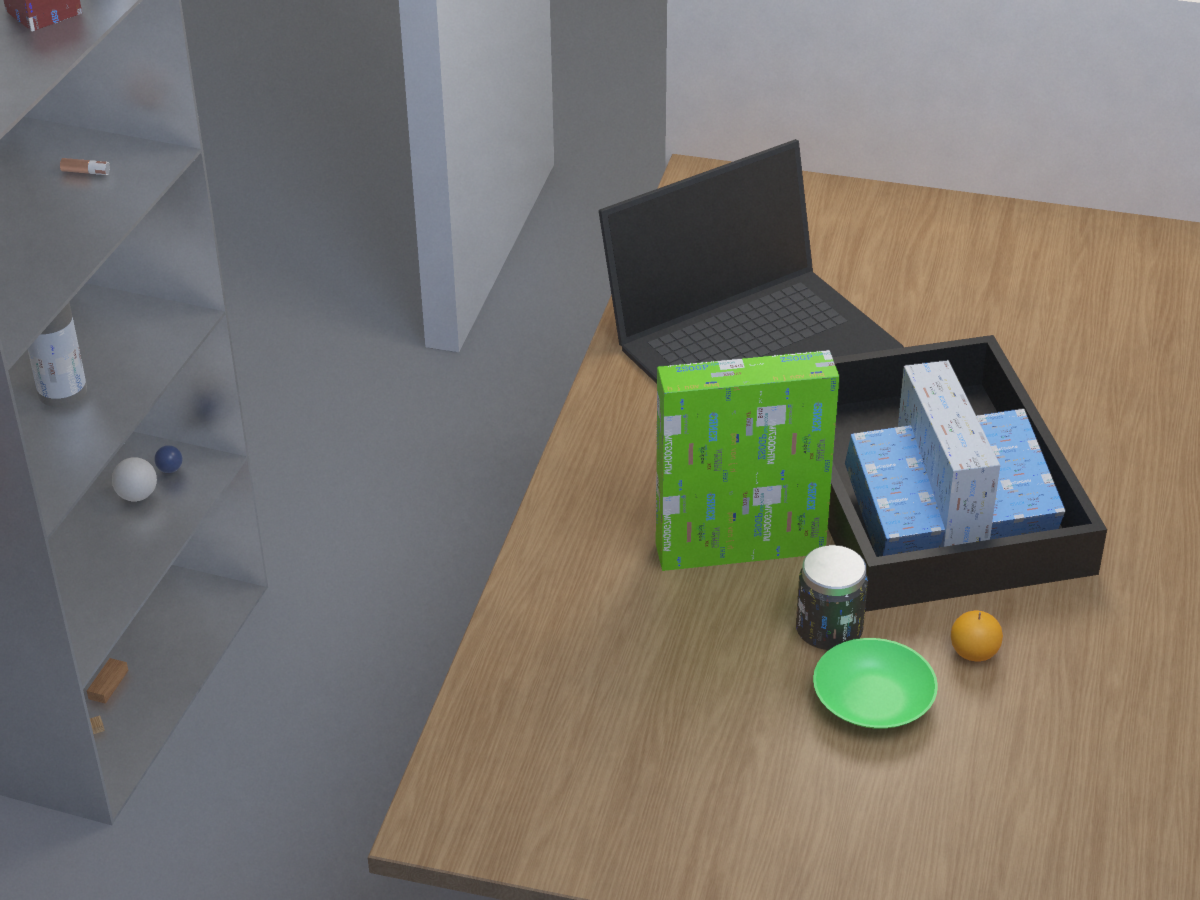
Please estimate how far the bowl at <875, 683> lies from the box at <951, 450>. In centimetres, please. 30 cm
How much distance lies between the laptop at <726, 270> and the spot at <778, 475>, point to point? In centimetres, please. 54 cm
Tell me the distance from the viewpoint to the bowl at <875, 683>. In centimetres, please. 252 cm
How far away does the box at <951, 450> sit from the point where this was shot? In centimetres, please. 260 cm
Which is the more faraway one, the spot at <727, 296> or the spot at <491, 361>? the spot at <491, 361>
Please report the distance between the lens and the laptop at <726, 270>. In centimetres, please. 306 cm
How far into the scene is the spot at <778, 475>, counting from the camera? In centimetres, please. 261 cm
